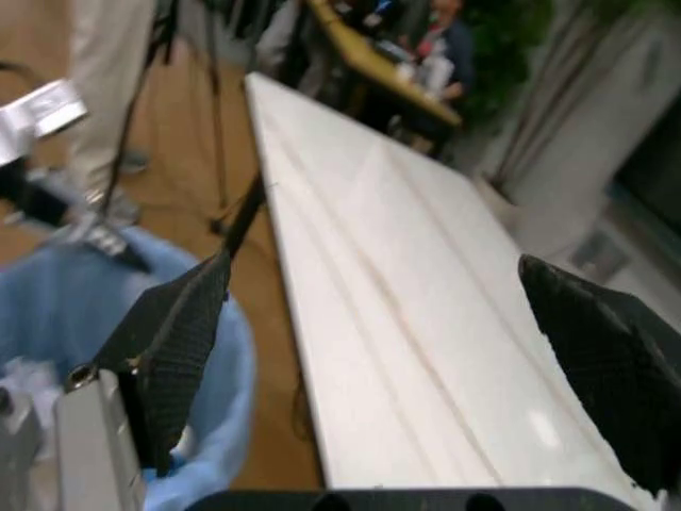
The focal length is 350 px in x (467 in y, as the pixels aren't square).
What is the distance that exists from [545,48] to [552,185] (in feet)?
2.37

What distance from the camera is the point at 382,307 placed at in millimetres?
514

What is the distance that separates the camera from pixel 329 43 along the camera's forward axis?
5.547ft

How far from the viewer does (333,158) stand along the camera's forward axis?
2.512 feet

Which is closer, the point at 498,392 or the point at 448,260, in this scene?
the point at 498,392

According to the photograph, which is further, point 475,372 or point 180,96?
point 180,96

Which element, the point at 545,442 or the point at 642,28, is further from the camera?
the point at 642,28

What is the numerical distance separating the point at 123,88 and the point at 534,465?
52.23 inches

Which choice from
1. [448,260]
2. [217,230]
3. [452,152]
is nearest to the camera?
[448,260]

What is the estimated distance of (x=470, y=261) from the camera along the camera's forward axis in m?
0.79

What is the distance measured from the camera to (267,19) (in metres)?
2.17

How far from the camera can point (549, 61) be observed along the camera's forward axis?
236.2 cm

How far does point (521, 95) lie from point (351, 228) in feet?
8.26

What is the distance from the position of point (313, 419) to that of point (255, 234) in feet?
4.76

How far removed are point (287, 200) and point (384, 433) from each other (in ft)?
1.05

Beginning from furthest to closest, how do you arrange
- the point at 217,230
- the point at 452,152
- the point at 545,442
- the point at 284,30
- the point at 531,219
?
1. the point at 452,152
2. the point at 531,219
3. the point at 284,30
4. the point at 217,230
5. the point at 545,442

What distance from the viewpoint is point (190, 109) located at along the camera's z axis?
2142 mm

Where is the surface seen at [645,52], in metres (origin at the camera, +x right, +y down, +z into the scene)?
(1.826, -0.892, 2.032)

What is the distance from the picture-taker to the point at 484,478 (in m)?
0.40

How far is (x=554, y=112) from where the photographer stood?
2395 millimetres

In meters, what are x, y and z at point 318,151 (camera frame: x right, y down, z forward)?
(-0.043, -0.167, 0.749)

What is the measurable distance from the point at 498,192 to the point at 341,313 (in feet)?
8.20

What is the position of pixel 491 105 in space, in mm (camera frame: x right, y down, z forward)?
(1227, -890, 2751)
